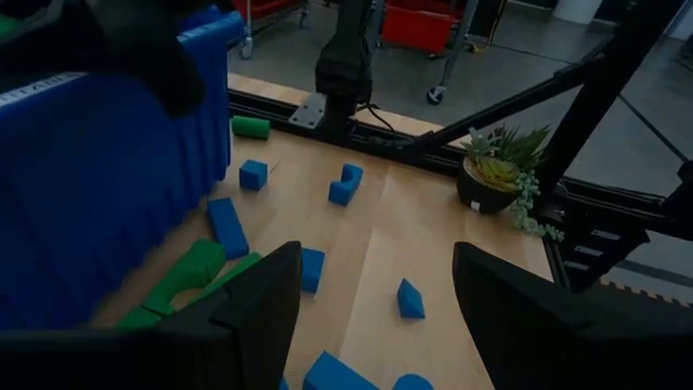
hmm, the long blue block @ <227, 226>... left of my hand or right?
I'd say left.
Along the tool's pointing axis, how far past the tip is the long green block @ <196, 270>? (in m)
About 0.208 m.
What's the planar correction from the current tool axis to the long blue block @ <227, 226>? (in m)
Go 0.156 m to the left and 0.119 m down.
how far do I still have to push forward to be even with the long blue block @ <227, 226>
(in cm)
28.4 cm from the fingertips.
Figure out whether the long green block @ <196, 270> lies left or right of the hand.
The long green block @ <196, 270>? left.
